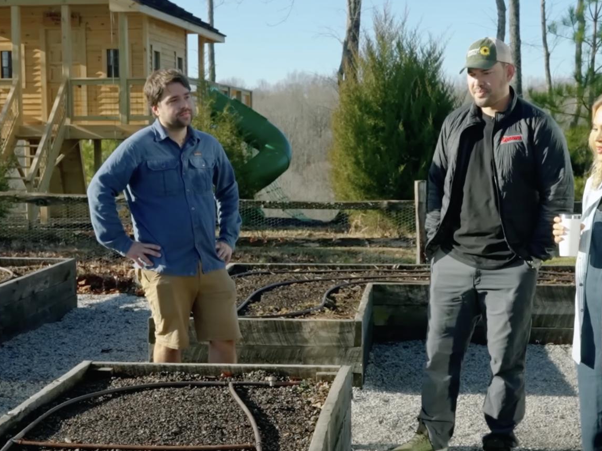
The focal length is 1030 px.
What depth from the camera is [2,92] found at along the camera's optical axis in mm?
20587

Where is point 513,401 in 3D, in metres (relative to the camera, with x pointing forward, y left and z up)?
(4.40, -0.92, -0.76)

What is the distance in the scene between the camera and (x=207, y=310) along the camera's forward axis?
513 centimetres

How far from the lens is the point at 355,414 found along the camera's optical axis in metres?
5.62

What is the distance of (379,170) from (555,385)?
847cm

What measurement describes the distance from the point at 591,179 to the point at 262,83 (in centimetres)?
4678

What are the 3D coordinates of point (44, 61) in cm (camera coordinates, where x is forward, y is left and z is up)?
(2081, 517, 332)

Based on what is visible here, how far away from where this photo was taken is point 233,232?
5304 mm

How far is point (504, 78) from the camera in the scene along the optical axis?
442 centimetres

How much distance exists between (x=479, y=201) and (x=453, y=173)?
200mm

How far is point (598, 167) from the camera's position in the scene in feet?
12.0

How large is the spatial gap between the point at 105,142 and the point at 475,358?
17534 mm

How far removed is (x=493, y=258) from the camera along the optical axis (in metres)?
4.41

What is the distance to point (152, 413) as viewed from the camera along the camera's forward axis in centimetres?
419

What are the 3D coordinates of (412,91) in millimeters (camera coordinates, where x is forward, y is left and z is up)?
(14477, -1583, 1899)

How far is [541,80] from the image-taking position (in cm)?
2513

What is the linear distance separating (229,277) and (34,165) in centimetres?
1365

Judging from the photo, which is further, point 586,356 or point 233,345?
point 233,345

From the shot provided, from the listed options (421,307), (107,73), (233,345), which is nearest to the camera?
(233,345)

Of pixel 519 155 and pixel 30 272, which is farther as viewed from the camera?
pixel 30 272

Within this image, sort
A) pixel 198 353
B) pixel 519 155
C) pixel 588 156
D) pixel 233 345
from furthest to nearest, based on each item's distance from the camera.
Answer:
pixel 588 156 → pixel 198 353 → pixel 233 345 → pixel 519 155

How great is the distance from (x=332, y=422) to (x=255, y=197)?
13.4 meters
